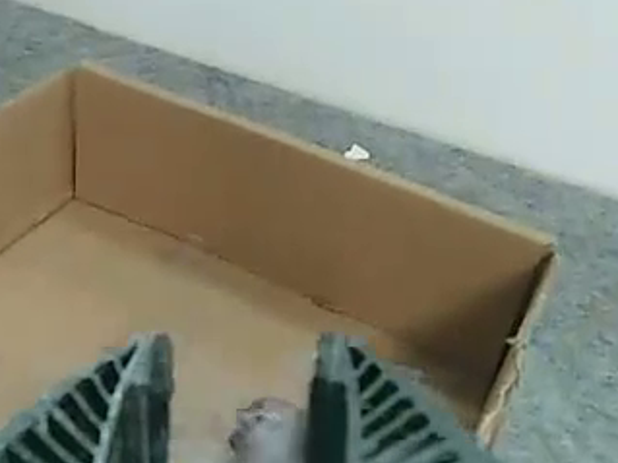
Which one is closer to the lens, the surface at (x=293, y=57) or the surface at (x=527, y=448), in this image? the surface at (x=527, y=448)
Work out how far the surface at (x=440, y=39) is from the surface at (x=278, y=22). 2.7 inches
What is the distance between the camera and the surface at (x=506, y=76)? 13.2 inches
